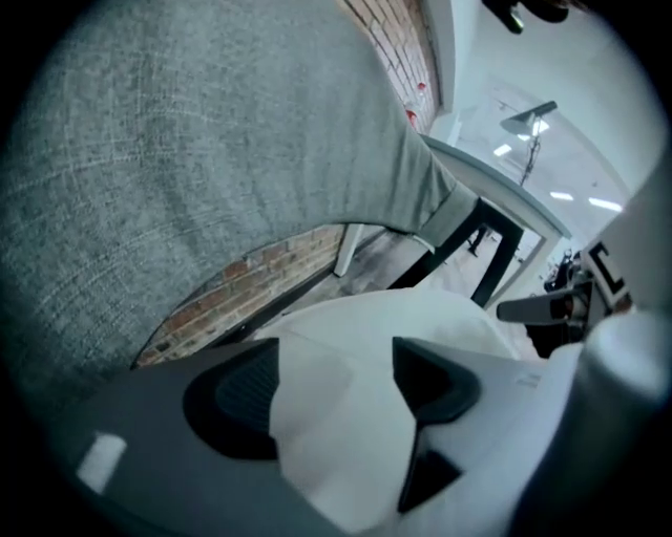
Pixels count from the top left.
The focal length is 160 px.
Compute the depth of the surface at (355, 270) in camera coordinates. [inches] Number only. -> 39
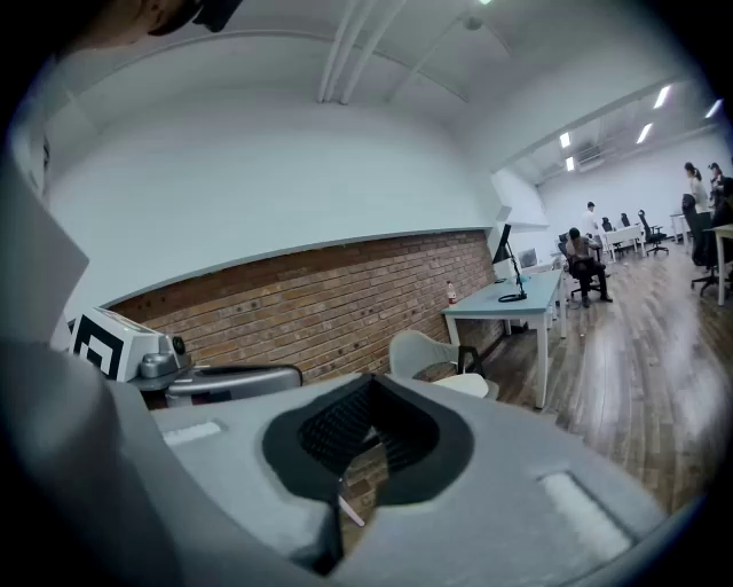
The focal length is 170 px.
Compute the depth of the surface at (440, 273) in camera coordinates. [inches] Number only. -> 58
